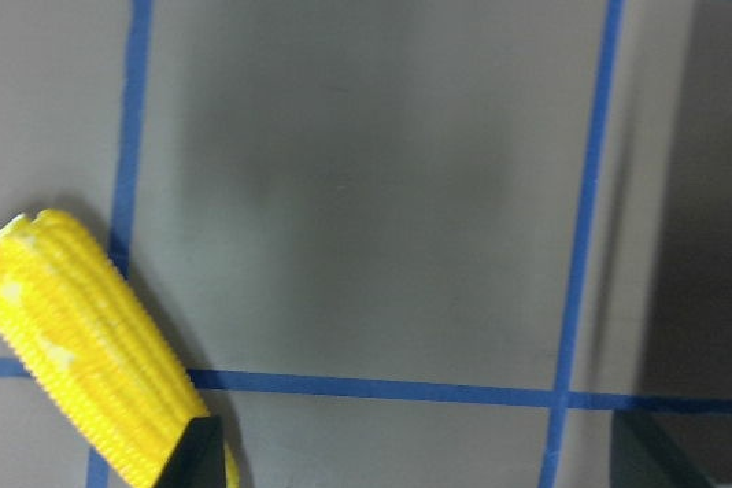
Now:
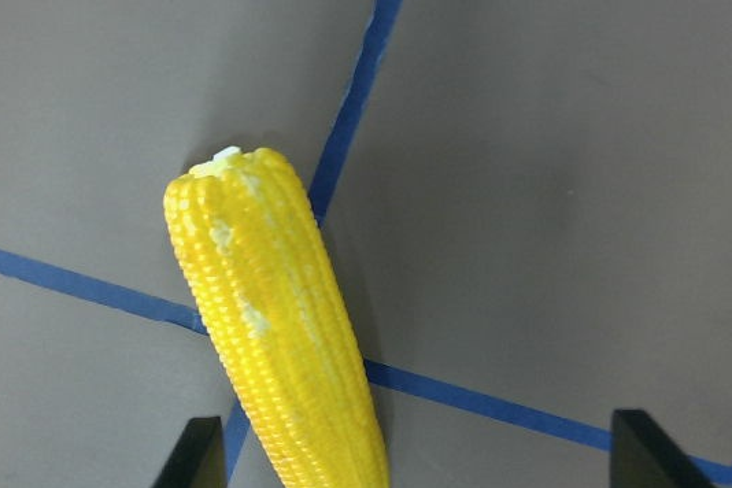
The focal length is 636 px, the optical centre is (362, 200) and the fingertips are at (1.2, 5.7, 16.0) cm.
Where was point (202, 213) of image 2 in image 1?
out of view
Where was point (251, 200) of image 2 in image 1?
[31, 257]
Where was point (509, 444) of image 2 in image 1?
[349, 415]
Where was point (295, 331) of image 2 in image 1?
[99, 356]
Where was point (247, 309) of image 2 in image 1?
[50, 347]
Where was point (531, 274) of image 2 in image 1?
[324, 263]
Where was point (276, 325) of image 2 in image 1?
[80, 355]
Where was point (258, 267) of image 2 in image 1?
[50, 311]
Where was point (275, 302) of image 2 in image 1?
[73, 336]
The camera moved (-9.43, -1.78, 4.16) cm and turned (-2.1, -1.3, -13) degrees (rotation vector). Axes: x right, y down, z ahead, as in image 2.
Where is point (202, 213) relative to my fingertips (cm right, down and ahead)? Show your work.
In image 1: out of view, so can't triangulate
Depth ≈ 22.9 cm
Right of the camera = (x − centre x) × depth / focal length = (202 − 362) × 22.9 / 636 = -5.8 cm
Down from the camera = (y − centre y) × depth / focal length = (213 − 200) × 22.9 / 636 = 0.5 cm
From the fingertips = (right, down, depth) − fingertips = (-5.8, 0.5, 22.9) − (1.2, 5.7, 16.0) = (-7.0, -5.2, 6.9) cm
Between the fingers? no
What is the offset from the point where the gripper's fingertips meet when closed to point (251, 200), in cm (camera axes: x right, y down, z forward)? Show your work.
In image 1: (31, 257)
Lens distortion: small
Corrected for the turn = (31, 257) rotated by (2.1, 1.3, 13) degrees = (48, 160)
Parallax in x = 48 − 251 = -203 px
Pixels from centre = 48 − 362 = -314 px
Depth = (focal length × move right − pixels from centre × move ahead) / parallax = (636 × (-9.43) − (-314) × 4.16) / (-203) = (-5997.48 − (-1306.24)) / (-203) = -4691.24 / (-203) = 23.1 cm
Right of the camera = (x − centre x) × depth / focal length = (251 − 362) × 23.1 / 636 = -4.0 cm
Down from the camera = (y − centre y) × depth / focal length = (200 − 200) × 23.1 / 636 = 0.0 cm
From the fingertips = (right, down, depth) − fingertips = (-4.0, 0.0, 23.1) − (1.2, 5.7, 16.0) = (-5.2, -5.7, 7.1) cm
Between the fingers? no
